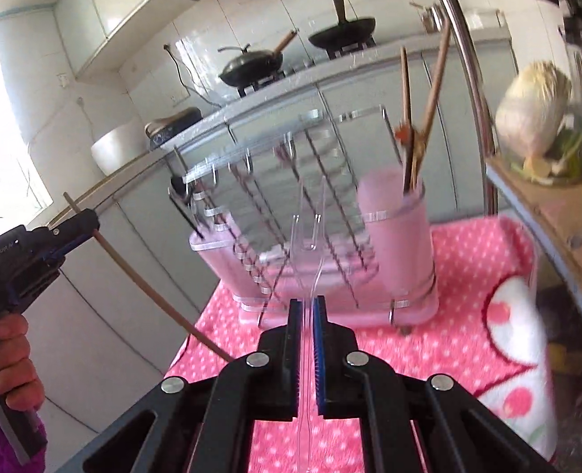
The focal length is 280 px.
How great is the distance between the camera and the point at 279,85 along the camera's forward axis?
0.882m

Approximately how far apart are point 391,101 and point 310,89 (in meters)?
0.292

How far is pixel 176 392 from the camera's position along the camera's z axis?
64 millimetres

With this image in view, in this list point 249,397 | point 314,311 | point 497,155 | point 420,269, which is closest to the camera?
point 249,397

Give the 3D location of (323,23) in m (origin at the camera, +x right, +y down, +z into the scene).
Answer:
(0.153, -1.120, 1.126)

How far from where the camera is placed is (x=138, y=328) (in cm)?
86.7

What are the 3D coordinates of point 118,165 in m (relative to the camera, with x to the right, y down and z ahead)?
(-0.915, -0.372, 1.214)

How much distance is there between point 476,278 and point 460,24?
44.5 cm

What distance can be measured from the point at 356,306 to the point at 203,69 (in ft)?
5.488

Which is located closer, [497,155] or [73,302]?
[497,155]

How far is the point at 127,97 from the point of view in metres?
1.557

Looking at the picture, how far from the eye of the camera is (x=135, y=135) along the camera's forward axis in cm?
121.8

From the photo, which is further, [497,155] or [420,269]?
[497,155]

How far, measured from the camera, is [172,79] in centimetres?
146.4

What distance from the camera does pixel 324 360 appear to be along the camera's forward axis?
0.082m

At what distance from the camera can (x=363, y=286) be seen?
289 mm

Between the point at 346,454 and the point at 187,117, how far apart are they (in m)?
1.369

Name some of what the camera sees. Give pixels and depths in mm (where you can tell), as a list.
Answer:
- cabbage [532, 106]
- clear plastic fork [310, 233]
- pink polka-dot cloth [461, 298]: 272 mm
- purple sleeve [18, 470]
- wire dish rack [295, 190]
